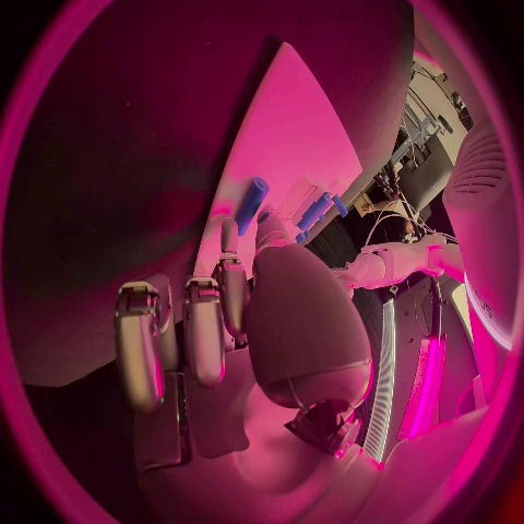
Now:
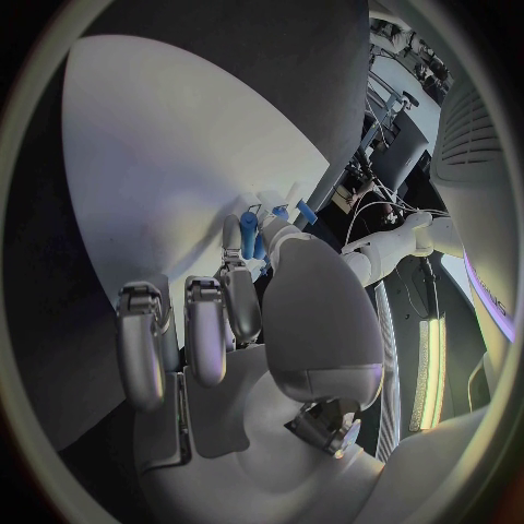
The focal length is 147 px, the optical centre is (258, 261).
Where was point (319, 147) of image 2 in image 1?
[358, 154]
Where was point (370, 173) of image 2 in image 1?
[396, 187]
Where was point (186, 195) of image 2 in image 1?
[283, 161]
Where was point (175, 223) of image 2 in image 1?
[269, 177]
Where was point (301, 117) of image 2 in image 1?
[352, 131]
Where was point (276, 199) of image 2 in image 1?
[324, 185]
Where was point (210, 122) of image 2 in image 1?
[310, 123]
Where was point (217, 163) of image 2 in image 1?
[304, 148]
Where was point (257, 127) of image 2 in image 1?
[328, 132]
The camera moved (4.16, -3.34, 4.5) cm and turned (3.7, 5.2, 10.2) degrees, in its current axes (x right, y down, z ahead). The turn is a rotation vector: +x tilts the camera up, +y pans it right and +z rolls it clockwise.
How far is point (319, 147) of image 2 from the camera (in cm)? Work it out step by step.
In image 1: (358, 154)
Lens distortion: too large to triangulate
Depth by eye ≈ 18.6 cm
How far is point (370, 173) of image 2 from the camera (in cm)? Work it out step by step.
In image 1: (396, 187)
Lens distortion: too large to triangulate
Depth by eye ≈ 56.5 cm
